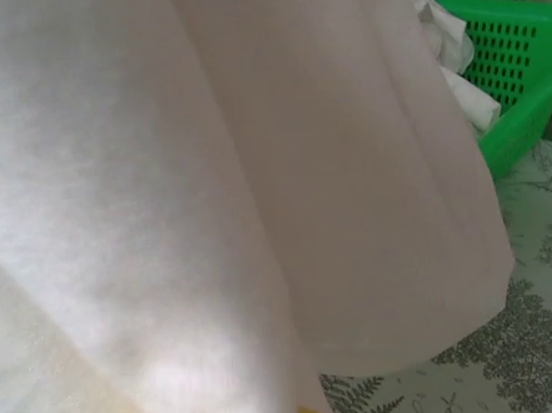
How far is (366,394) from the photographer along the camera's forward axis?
0.990 ft

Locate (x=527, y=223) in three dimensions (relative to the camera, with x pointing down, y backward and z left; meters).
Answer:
(0.014, -0.379, -0.189)

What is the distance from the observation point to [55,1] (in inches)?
2.43

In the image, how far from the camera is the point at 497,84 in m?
0.470

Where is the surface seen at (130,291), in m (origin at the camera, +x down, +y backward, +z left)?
(0.012, -0.067, 0.021)

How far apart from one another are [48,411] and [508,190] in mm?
403

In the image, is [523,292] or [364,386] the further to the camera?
[523,292]

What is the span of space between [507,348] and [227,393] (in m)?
0.289

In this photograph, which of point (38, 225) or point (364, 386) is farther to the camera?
point (364, 386)

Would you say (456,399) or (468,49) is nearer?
(456,399)

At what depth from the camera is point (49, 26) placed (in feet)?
0.201

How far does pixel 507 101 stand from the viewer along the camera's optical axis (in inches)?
18.45

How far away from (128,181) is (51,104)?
0.014 m

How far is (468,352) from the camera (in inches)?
12.18

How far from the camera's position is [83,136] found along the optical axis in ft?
0.206

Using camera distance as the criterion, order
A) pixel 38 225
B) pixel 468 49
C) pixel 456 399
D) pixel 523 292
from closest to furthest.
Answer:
1. pixel 38 225
2. pixel 456 399
3. pixel 523 292
4. pixel 468 49

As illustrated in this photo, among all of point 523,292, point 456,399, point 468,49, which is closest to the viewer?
point 456,399

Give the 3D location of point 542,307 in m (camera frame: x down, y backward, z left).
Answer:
(0.066, -0.322, -0.172)

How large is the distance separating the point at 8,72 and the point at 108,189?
0.019 metres

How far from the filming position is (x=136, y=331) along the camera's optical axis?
2.70 inches

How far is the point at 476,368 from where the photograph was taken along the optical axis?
0.984 ft
